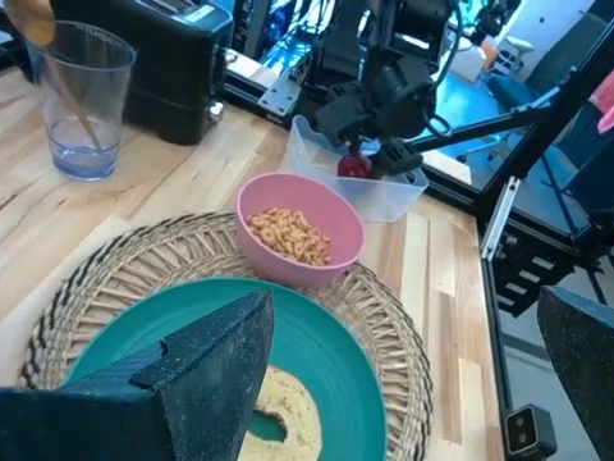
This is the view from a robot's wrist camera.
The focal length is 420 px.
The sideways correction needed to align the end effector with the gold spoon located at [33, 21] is 28.4 cm to the left.
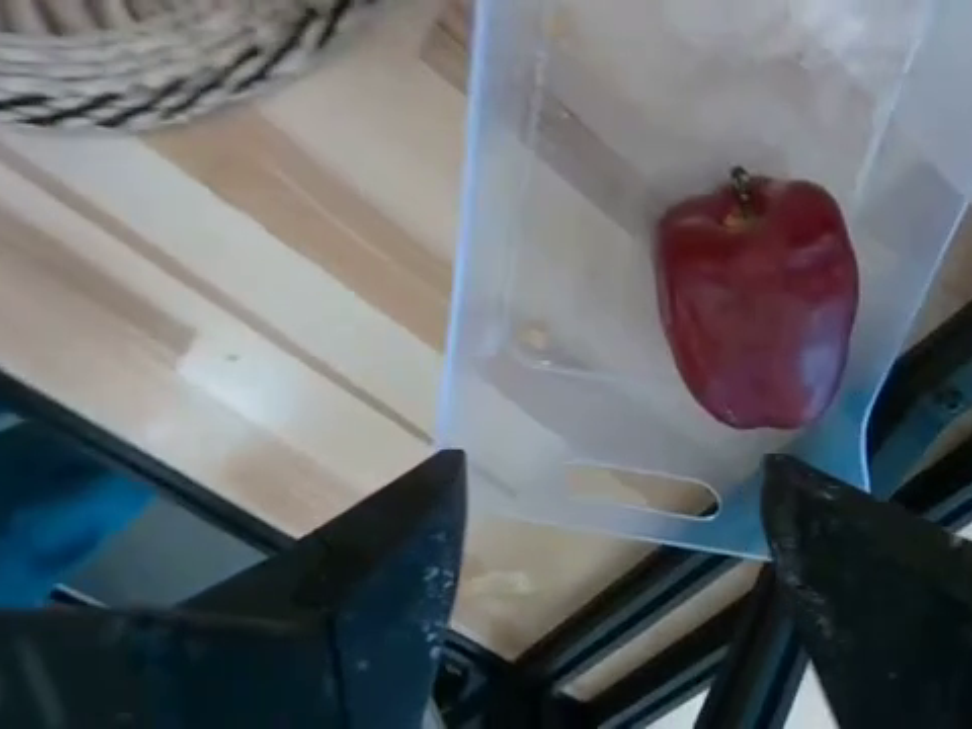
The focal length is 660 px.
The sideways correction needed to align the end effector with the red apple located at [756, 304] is 5.1 cm to the right.
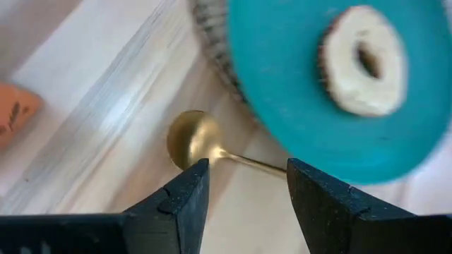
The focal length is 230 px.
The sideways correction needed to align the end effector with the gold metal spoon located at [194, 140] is 3.4 cm to the left.
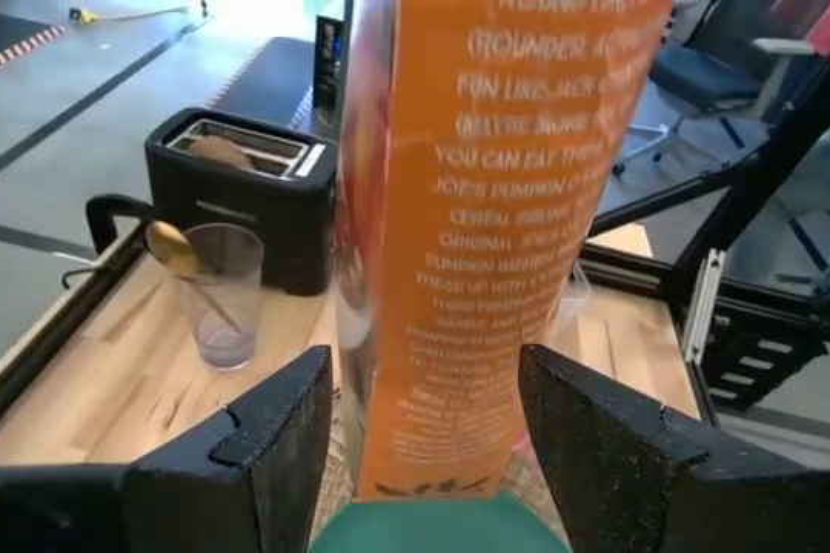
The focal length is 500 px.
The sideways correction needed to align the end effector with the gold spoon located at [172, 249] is 17.9 cm to the left.
